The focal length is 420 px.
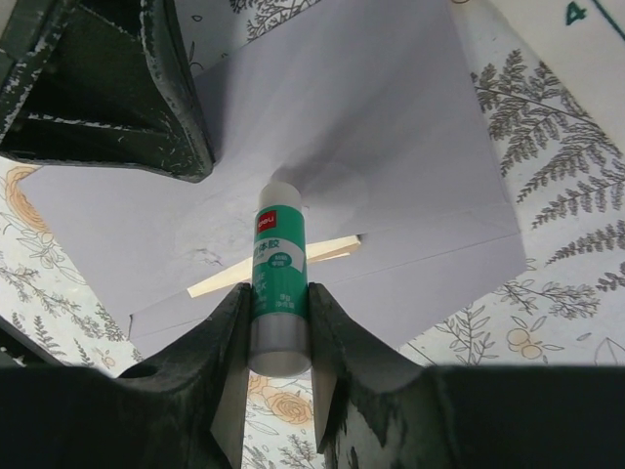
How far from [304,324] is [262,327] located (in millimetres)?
13

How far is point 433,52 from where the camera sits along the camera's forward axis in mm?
149

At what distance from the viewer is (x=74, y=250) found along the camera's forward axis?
0.757ft

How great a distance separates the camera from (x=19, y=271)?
25.0 centimetres

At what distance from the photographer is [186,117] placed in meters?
0.14

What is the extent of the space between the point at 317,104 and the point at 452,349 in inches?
5.16

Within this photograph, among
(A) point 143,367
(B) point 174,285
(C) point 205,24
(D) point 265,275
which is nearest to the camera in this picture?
(A) point 143,367

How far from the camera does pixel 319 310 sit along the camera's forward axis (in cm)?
11.5

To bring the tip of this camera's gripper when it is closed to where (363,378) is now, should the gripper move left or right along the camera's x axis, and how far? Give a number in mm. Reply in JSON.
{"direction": "right", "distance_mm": 20}

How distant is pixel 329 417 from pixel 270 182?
11.8 centimetres

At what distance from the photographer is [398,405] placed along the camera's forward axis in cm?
4.4

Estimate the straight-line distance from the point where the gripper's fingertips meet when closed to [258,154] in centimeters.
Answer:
6.3

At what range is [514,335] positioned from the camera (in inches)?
7.73

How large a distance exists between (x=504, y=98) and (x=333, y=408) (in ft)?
0.41

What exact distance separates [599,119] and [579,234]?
44 mm

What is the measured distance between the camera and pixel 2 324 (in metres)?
0.28

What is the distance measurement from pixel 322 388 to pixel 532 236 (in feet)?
0.38

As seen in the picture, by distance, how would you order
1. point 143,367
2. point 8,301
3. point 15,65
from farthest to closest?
point 8,301, point 15,65, point 143,367

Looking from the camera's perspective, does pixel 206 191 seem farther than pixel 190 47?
Yes

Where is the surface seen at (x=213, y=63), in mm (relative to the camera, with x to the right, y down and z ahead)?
(-40, -68, 166)

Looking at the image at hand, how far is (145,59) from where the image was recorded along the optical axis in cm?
10.5

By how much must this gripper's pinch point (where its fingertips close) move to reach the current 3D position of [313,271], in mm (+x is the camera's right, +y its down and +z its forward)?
(12, -3, 52)

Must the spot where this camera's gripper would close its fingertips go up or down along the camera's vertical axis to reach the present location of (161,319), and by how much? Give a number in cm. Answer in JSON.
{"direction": "down", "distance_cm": 3.0}

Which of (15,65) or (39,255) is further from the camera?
(39,255)

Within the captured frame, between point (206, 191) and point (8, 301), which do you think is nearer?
point (206, 191)

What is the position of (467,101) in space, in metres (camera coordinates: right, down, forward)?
(0.055, -0.047, 0.154)

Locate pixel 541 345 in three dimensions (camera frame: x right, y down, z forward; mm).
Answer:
(102, 50, 195)
